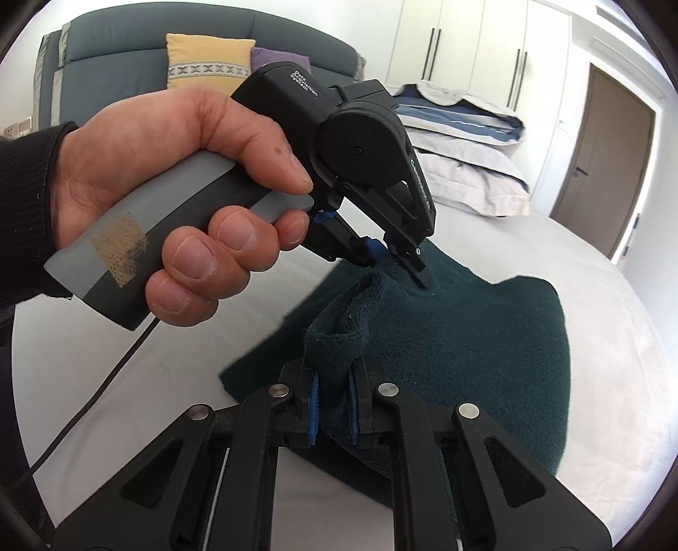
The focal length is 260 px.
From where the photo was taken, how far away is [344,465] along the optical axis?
0.423ft

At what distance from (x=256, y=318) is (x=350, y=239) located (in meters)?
0.102

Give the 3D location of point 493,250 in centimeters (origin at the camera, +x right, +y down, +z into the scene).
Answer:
(30.6, -5.8, 45.1)

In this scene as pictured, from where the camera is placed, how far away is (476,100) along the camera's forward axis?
638 millimetres

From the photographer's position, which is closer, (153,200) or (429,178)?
(153,200)

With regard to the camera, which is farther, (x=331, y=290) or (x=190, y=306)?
(x=331, y=290)

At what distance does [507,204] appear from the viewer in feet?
1.887

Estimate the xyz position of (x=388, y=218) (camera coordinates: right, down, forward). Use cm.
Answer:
(3.7, -4.4, 18.1)

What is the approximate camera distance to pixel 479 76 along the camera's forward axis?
1720 millimetres

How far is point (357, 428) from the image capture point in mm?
70

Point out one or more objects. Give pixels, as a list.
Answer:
- yellow cushion (207,59)
- brown door (610,169)

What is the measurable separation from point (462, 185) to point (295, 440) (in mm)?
718

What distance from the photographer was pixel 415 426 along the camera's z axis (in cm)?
6.4

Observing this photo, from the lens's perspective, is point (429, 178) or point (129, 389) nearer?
point (129, 389)

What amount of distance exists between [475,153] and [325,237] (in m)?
0.646

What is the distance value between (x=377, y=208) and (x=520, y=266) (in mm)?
421

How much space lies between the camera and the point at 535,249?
0.556 meters

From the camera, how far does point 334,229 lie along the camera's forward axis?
21.0 centimetres
